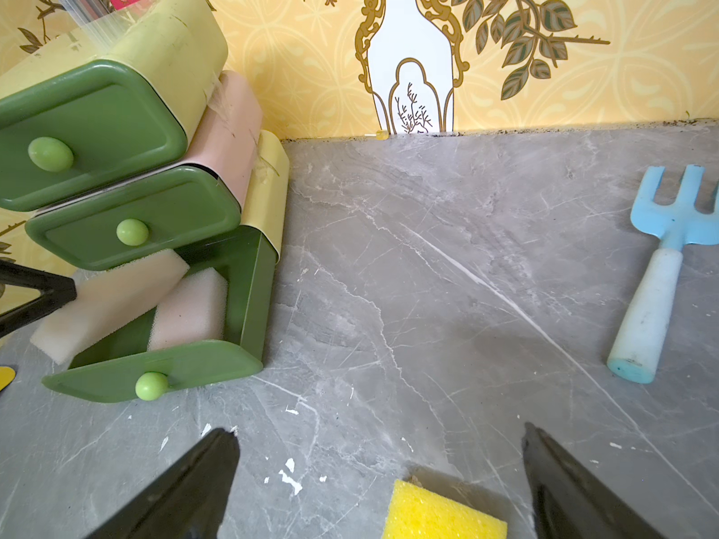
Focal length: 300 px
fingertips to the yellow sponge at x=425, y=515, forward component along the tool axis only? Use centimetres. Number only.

4.4

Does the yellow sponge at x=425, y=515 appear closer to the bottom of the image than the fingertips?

yes

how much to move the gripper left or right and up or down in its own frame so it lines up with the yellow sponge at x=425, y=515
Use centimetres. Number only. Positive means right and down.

(3.4, 12.4)

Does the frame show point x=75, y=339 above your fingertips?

yes

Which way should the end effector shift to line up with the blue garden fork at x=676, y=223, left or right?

right

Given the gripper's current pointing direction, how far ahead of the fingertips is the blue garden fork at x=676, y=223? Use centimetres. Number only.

17.5

